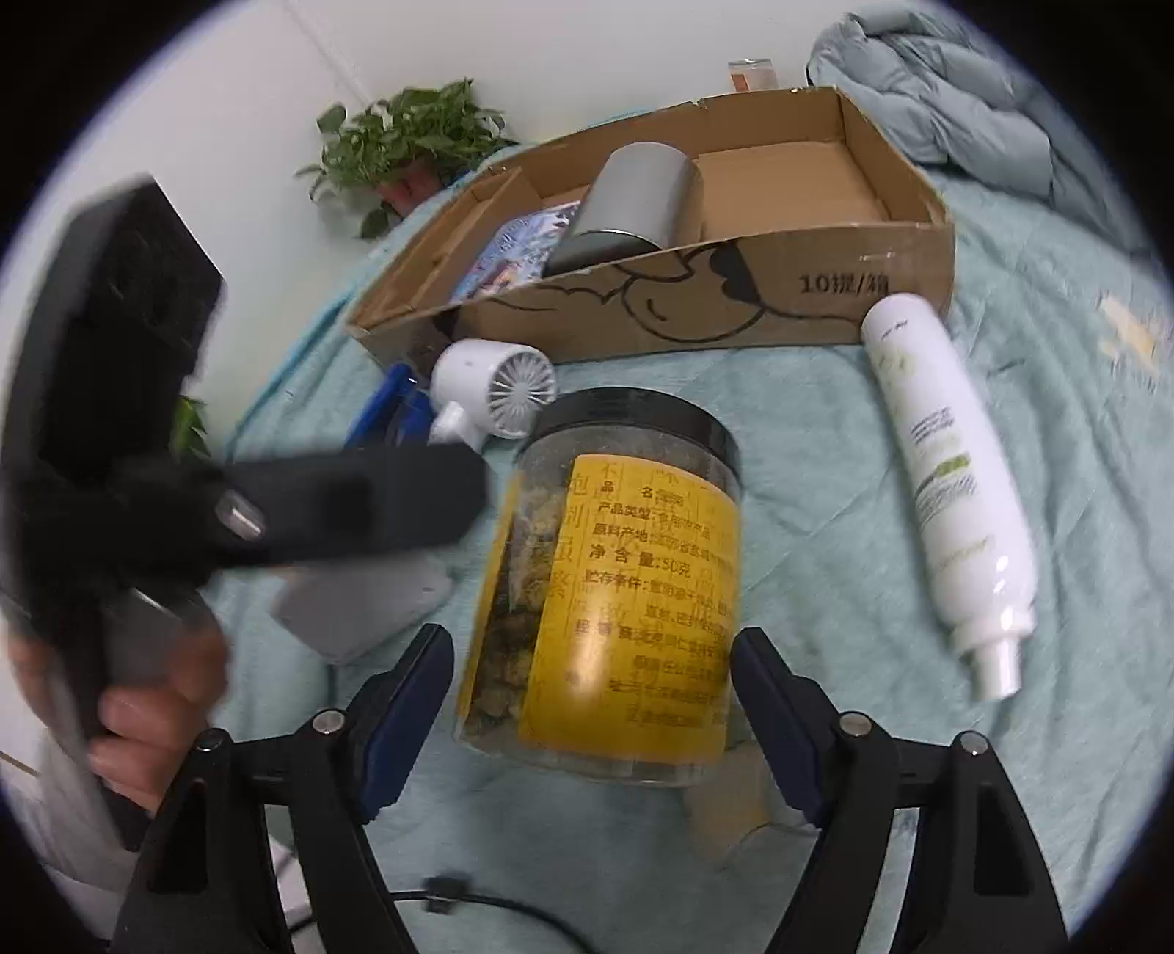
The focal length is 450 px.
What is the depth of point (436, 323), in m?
0.252
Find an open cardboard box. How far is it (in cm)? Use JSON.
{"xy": [734, 293], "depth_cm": 18.1}
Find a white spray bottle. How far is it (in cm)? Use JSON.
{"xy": [946, 478], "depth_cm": 11.5}
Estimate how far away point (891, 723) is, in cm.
11.2
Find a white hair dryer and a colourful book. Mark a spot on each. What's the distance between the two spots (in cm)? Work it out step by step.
White hair dryer: at (499, 388), depth ~ 22.1 cm
Colourful book: at (513, 249), depth ~ 33.0 cm
Difference across the image ~ 15.4 cm
Depth difference = 33.0 - 22.1 = 10.9 cm
Straight-line distance = sqrt(difference across the image**2 + depth difference**2) = sqrt(15.4**2 + 10.9**2) = 18.9 cm
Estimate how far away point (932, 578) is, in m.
0.115
